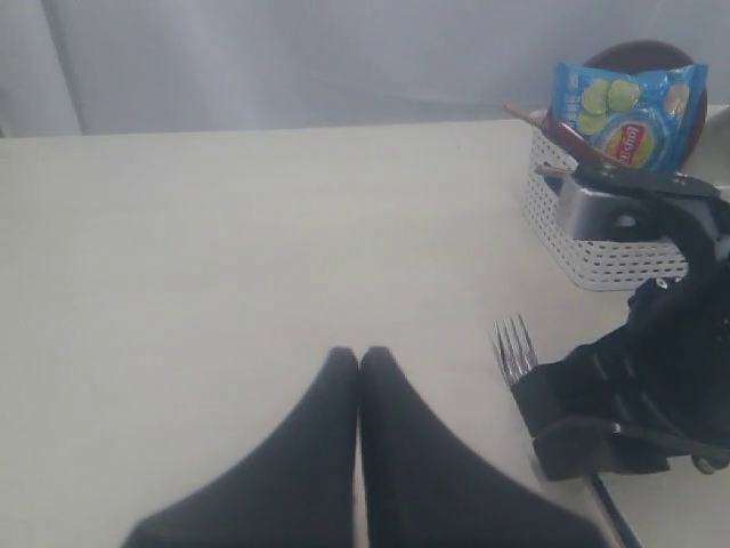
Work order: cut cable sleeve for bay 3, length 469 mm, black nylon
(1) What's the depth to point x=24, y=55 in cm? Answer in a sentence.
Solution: As far as I can tell, point x=24, y=55 is 61.5 cm from the camera.
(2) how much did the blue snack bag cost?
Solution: I can't tell the price of the snack bag from the photo.
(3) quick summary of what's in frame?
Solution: A pale table with a fork on it near a dark robotic gripper, a white perforated basket holding a blue snack bag and other items at the right, and dark gripper fingers at the bottom edge.
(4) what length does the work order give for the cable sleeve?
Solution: The work order gives a length of 469 mm.
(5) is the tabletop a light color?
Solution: Yes, the tabletop is a pale off-white.
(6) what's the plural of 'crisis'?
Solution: The plural of 'crisis' is 'crises'.
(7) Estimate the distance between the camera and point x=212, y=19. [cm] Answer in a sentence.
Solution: The distance from the camera to point x=212, y=19 comes out to 63.6 cm.
